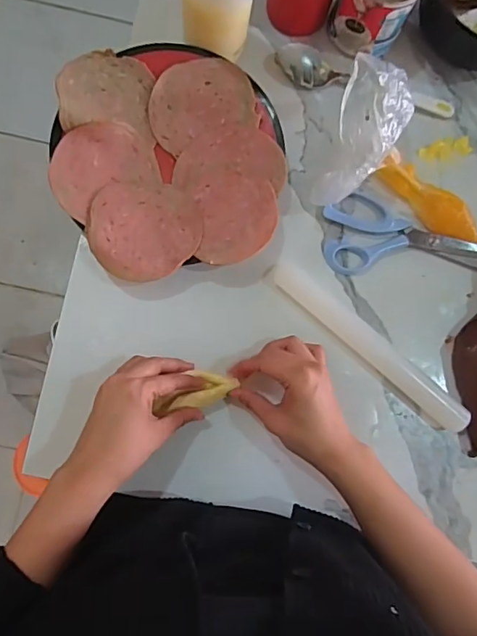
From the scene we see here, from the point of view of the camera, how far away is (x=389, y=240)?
0.489 metres

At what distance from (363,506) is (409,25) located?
48.1 centimetres

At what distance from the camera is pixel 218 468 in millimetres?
454

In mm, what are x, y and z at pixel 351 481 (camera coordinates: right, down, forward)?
(90, 130, 392)

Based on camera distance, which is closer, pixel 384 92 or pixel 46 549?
pixel 46 549

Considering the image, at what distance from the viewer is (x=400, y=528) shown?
14.84 inches

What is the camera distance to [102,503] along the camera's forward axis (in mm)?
379

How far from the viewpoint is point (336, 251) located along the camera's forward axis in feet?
1.592

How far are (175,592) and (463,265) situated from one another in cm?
40.9

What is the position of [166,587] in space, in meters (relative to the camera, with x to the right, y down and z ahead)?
(-0.038, 0.143, 0.256)

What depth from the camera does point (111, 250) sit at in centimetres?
43.8

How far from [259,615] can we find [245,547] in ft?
0.236

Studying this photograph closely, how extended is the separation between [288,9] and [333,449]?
1.401 feet

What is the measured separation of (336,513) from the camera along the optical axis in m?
0.452

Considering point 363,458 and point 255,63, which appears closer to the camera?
point 363,458

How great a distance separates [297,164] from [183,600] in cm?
40.5

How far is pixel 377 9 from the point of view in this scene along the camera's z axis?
454 mm

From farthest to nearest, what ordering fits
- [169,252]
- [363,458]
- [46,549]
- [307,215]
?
[307,215], [169,252], [363,458], [46,549]

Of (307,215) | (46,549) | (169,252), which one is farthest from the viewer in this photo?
(307,215)

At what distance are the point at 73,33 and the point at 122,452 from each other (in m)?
1.440

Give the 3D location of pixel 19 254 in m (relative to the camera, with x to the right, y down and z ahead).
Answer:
(-0.589, -0.169, 1.290)

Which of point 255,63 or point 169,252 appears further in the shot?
point 255,63

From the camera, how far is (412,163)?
518 millimetres
